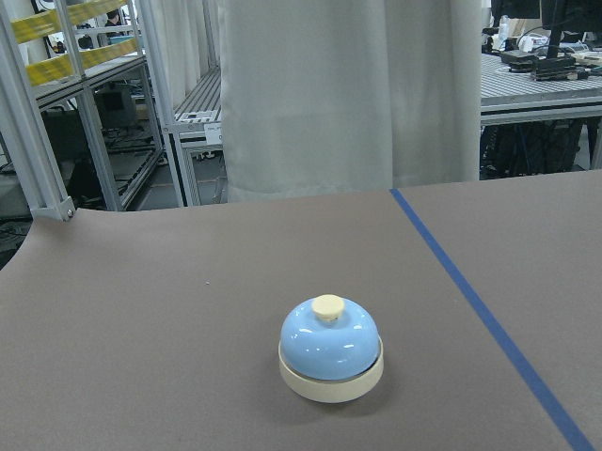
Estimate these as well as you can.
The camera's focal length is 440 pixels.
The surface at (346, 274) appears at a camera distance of 371 millimeters.
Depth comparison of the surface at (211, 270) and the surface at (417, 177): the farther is the surface at (417, 177).
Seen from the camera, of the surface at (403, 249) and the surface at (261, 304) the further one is the surface at (403, 249).
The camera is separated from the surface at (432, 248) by 400 millimeters.
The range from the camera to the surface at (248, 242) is 434 millimeters.
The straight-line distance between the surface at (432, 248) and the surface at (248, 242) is 175 millimeters.
